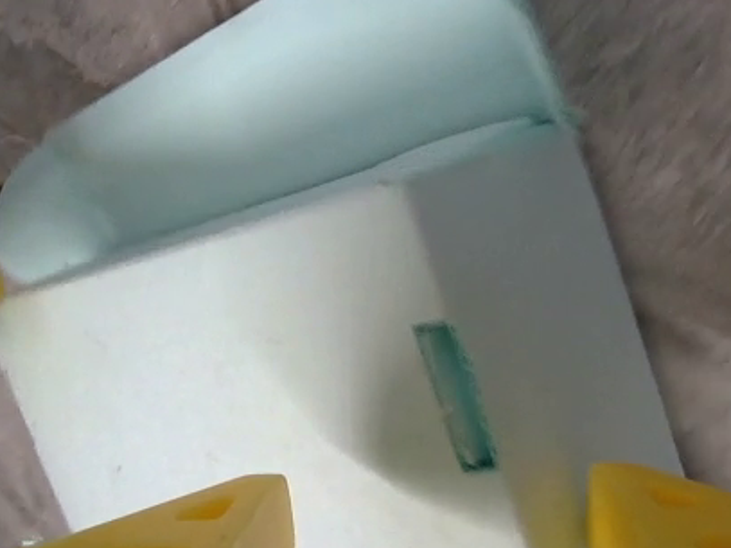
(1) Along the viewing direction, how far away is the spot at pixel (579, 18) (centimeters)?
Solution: 10cm.
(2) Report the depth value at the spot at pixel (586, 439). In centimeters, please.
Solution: 9cm.
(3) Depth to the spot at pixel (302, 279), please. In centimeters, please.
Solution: 10cm.
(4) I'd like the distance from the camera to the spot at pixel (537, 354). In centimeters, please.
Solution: 9cm.
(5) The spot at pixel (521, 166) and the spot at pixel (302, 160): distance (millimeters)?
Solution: 57mm.
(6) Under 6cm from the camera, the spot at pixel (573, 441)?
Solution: No.
